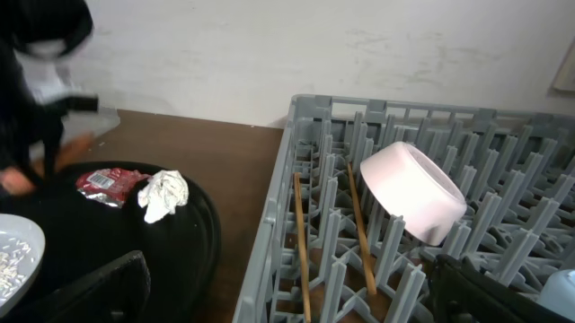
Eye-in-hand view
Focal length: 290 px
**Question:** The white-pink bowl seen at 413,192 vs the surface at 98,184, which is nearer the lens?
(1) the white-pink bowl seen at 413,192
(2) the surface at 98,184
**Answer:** 1

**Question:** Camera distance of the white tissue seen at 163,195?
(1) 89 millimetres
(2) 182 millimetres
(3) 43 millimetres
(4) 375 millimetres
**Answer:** 4

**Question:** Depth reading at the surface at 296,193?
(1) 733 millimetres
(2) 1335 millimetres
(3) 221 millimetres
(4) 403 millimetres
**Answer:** 4

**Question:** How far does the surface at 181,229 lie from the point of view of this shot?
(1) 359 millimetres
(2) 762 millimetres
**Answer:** 1

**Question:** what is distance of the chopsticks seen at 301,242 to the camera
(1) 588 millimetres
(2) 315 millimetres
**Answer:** 2

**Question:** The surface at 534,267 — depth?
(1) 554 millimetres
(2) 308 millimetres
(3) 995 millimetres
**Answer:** 2

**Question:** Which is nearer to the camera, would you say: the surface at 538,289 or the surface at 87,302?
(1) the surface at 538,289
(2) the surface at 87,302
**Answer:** 2

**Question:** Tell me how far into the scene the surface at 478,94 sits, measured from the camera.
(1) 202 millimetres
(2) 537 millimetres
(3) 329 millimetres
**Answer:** 2

